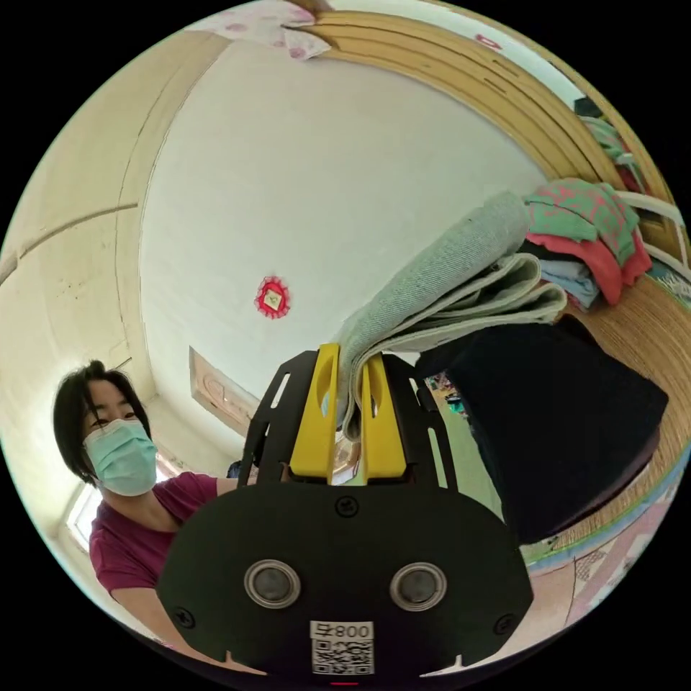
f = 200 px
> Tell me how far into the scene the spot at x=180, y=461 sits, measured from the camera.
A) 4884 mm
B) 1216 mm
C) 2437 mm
C
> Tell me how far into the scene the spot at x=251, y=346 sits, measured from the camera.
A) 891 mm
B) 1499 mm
B
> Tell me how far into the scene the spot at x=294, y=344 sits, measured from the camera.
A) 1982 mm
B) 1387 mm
B
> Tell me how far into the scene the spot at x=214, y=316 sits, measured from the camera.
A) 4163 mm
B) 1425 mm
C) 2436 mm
B
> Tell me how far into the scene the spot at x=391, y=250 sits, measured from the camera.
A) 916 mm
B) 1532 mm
A
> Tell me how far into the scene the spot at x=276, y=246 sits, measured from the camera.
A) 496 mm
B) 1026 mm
B
